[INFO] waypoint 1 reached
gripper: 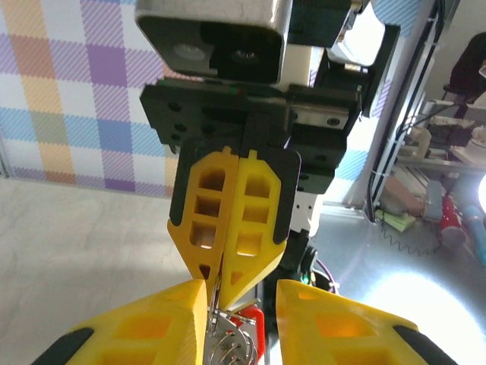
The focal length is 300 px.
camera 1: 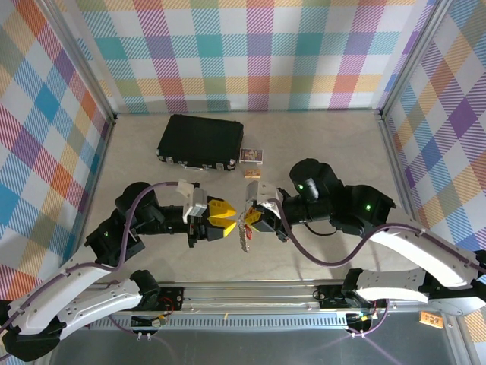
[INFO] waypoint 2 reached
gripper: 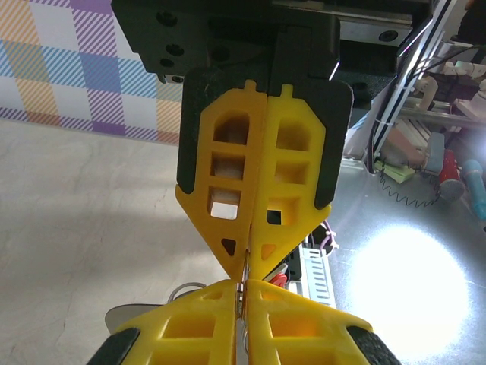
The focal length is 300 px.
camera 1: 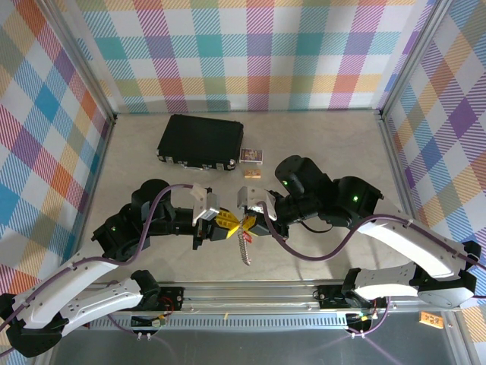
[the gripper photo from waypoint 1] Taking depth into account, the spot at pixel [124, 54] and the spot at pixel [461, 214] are 37.7 in apart.
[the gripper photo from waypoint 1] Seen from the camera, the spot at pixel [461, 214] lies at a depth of 31.5 in.
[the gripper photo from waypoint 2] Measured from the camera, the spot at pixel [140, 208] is 21.9 in away.
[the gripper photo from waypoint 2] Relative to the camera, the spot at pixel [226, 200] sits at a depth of 4.0 in.
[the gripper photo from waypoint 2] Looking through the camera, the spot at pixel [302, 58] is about 3.6 in away.
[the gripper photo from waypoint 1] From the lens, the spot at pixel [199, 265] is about 4.8 in away.
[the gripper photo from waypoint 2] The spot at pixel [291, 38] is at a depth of 3.6 in.
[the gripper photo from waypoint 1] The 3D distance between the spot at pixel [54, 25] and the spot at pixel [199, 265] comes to 30.3 in.
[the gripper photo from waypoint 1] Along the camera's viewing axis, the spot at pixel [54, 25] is 25.9 in out.
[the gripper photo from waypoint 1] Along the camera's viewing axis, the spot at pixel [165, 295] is 3.1 in out.
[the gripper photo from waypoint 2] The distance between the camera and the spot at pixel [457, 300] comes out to 19.5 in.
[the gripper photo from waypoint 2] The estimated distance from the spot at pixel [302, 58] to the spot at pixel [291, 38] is 0.3 in.
